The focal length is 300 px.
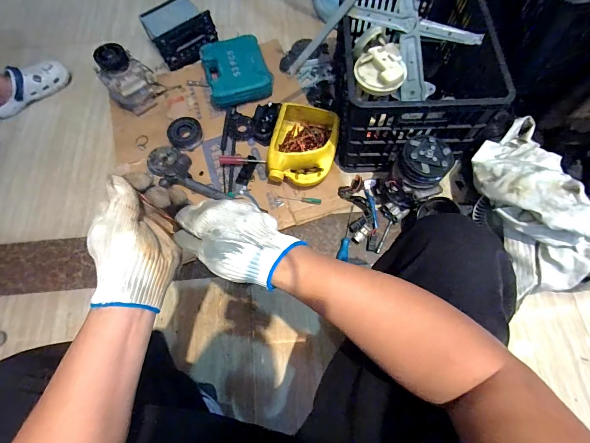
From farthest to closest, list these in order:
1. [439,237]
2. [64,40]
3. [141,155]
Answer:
[64,40]
[141,155]
[439,237]

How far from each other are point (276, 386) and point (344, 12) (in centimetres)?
91.2

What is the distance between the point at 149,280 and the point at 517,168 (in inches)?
30.62

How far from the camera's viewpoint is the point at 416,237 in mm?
370

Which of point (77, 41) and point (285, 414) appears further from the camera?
point (77, 41)

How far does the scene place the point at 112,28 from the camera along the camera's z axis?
1.207 metres

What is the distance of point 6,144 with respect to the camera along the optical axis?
1.008 meters

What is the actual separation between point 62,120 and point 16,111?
161 millimetres

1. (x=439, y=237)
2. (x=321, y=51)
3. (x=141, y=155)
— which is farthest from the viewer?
(x=321, y=51)

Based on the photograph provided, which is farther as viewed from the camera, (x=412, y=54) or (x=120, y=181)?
(x=412, y=54)

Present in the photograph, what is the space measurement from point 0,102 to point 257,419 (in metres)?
1.311

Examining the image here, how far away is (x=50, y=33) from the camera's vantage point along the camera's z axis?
125.0 cm

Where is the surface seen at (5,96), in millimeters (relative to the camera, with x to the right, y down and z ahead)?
(-995, -429, 1041)

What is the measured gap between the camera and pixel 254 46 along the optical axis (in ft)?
3.389

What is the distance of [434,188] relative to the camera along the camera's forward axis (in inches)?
28.52

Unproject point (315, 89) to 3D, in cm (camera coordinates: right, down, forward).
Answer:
(6.8, -44.5, 102.0)

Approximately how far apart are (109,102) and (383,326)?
3.824 ft

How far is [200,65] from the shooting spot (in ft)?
3.539

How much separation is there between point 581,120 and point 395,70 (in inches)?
17.25

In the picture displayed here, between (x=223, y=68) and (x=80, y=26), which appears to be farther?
(x=80, y=26)

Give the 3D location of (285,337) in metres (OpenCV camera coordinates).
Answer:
(-0.024, 0.285, 0.741)

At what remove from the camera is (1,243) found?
0.882m

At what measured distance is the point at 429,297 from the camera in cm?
29.7
